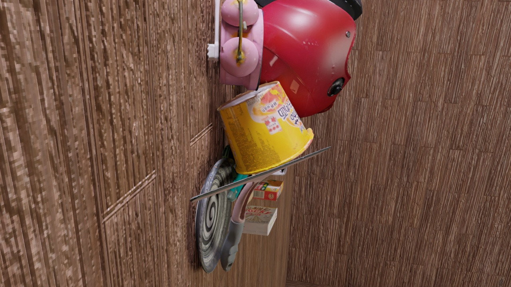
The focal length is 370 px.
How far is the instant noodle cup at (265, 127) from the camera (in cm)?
59.2
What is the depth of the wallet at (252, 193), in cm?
86.3
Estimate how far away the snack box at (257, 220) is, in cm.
79.9
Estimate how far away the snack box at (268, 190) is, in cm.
99.4
